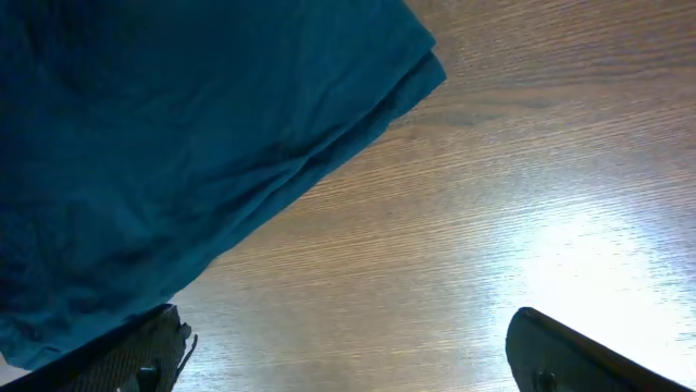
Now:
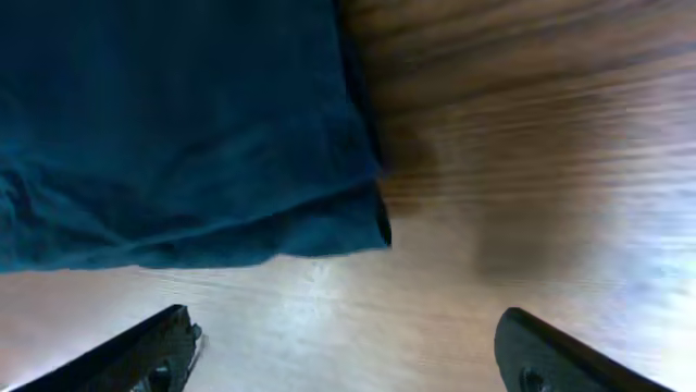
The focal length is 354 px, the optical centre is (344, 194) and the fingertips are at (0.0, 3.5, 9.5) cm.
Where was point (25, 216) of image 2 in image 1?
[52, 250]
